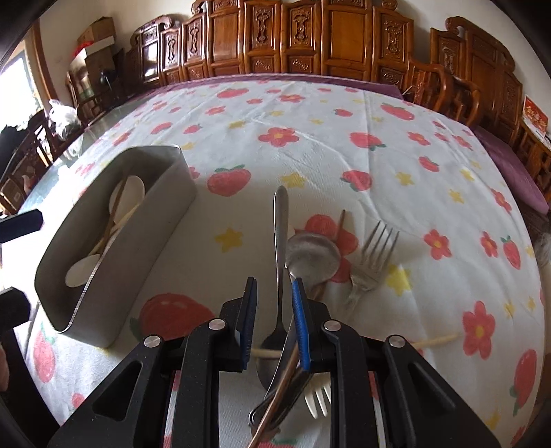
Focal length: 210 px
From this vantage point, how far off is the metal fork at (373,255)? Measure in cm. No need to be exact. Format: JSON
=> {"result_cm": 16}
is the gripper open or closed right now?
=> open, fingers spread apart
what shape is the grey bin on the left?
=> It's a deep, open-topped rectangular box with rounded corners.
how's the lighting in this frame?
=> bright indoor light, tabletop clearly visible
